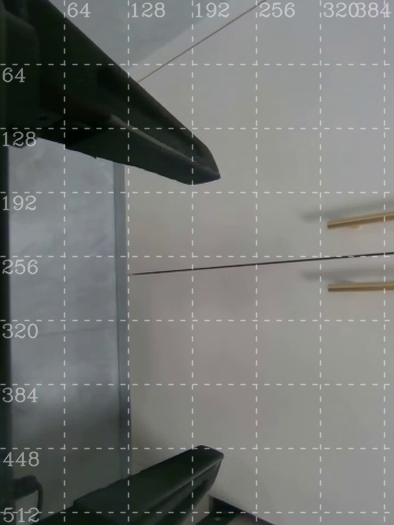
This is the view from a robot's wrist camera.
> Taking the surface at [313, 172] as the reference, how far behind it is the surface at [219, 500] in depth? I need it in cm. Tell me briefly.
Looks like 11 cm.
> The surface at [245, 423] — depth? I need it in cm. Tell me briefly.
The depth is 57 cm.
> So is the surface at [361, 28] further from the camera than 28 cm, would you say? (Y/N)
Y
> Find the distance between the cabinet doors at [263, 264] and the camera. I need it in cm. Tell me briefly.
Approximately 56 cm.
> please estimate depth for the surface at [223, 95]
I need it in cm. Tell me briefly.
I'd estimate 62 cm.
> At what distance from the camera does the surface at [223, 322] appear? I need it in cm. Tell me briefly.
Around 61 cm.
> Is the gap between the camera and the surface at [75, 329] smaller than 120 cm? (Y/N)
Y
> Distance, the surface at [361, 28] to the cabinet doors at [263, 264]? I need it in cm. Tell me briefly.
Around 33 cm.
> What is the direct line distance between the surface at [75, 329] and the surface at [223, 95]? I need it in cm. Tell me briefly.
Just about 58 cm.
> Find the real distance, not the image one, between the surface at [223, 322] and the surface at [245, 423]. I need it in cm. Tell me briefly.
Straight line: 17 cm.
